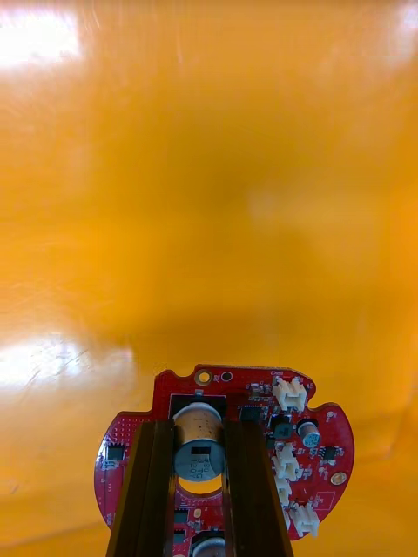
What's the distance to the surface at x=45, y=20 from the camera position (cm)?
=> 10.0 centimeters
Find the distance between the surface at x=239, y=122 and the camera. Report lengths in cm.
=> 12.4 centimeters
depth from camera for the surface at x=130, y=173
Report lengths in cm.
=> 12.3 centimeters
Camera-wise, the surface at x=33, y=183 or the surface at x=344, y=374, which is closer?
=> the surface at x=33, y=183
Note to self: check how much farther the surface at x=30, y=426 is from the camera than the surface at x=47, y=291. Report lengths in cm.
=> 2.7 centimeters
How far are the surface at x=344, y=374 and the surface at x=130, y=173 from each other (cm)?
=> 16.0 centimeters
